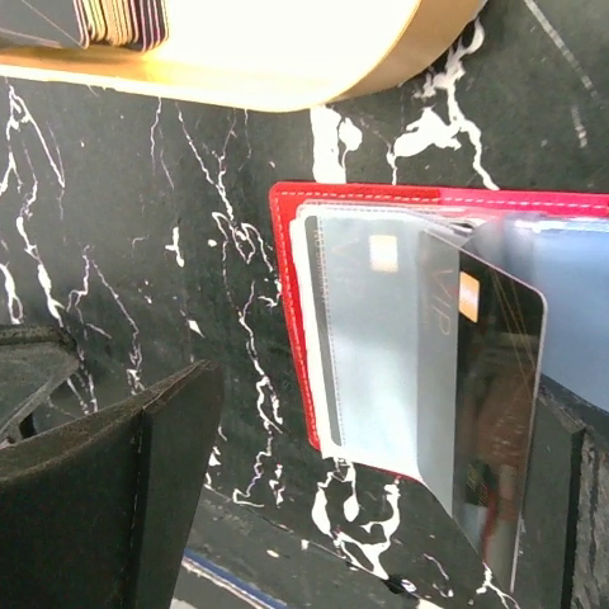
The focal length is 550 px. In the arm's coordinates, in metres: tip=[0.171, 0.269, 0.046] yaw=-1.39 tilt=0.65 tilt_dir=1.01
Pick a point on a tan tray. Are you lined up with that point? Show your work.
Tan tray: at (277, 56)
Going straight down, the gripper lands at: (401, 336)
Offset right in the picture ≈ -0.043 m
Offset up in the picture ≈ 0.078 m
Picture right, in the arm's axes = (cos(yaw), sin(yaw)) = (cos(-1.39), sin(-1.39)) = (0.180, -0.984)
Picture up, in the arm's axes = (-sin(yaw), cos(yaw)) = (0.984, 0.180)
Move = offset right · picture right + offset up · picture up = -0.043 · (0.180, -0.984) + 0.078 · (0.984, 0.180) = (0.069, 0.056) m
New position = tip + move = (0.171, 0.269) + (0.069, 0.056) = (0.240, 0.325) m
Distance to move = √(0.069² + 0.056²) = 0.089 m
Lined up (within 0.02 m)? 0.089 ≥ 0.02, so no
